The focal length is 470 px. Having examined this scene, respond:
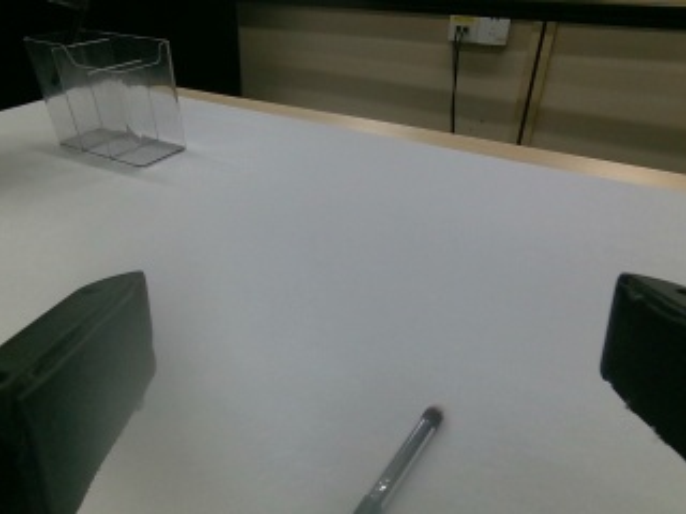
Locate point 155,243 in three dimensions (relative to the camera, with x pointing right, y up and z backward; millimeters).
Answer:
(-130, 10, -319)

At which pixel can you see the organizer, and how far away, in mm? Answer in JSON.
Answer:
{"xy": [108, 99], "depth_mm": 392}

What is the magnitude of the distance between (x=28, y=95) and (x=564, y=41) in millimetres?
1359

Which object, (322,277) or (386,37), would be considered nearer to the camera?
(322,277)

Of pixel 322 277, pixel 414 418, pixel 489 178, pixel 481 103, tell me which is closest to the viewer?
pixel 414 418

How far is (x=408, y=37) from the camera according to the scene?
1481 millimetres

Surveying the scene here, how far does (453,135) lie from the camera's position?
55.5cm

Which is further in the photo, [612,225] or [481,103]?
[481,103]

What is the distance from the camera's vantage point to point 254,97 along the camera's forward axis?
1.836 meters

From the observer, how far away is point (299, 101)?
1763 millimetres

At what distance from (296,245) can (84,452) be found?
0.825 feet

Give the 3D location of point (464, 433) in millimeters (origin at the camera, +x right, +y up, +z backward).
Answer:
(51, -75, -197)

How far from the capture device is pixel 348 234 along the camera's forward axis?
329mm

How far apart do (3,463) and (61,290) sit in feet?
0.836

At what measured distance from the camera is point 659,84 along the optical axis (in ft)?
4.206

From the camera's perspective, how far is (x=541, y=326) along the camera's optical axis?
0.823ft

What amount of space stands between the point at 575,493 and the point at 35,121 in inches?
24.56

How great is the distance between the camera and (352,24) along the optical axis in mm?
1536
